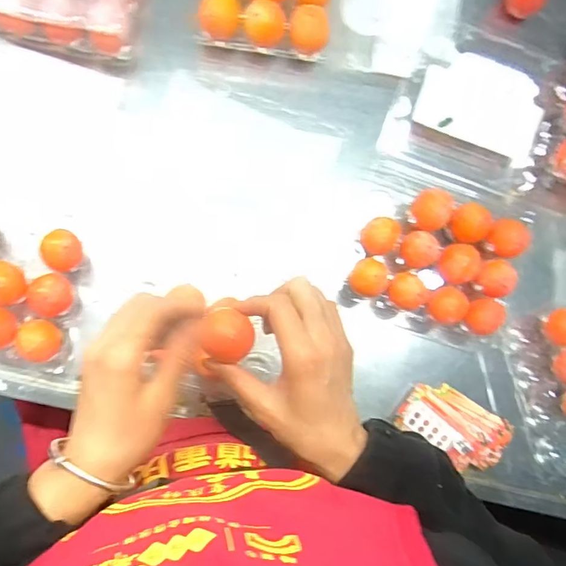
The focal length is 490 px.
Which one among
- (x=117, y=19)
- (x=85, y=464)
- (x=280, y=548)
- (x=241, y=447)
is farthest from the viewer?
(x=117, y=19)

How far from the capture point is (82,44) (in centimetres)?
53.4

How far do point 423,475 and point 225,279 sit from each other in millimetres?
315

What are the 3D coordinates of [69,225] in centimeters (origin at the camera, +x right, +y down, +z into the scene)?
(-24.9, -6.1, 56.8)

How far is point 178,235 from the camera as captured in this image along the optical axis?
22.96 inches

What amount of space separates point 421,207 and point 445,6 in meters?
0.23

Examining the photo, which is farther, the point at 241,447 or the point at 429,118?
the point at 429,118

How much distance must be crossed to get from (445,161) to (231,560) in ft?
1.73

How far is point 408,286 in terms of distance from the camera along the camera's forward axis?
0.53 m

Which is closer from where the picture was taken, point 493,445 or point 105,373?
point 105,373

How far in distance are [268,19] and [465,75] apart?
22.2cm

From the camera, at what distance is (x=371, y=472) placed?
1.094ft

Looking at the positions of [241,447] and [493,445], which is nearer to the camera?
[241,447]

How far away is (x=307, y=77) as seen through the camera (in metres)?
0.61

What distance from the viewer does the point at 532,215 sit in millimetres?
590

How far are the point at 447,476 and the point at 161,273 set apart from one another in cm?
37.3

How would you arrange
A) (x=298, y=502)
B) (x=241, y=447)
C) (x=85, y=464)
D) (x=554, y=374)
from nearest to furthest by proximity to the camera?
(x=298, y=502) < (x=85, y=464) < (x=241, y=447) < (x=554, y=374)

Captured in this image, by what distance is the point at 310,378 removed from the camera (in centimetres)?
33.7

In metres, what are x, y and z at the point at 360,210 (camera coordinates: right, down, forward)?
(0.085, -0.074, 0.576)

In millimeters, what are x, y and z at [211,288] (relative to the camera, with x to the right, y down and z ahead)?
(-83, 11, 557)

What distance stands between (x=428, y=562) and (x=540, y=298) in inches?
18.76

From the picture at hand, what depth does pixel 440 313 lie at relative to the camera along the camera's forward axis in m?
0.55

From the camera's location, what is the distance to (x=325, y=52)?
602 mm
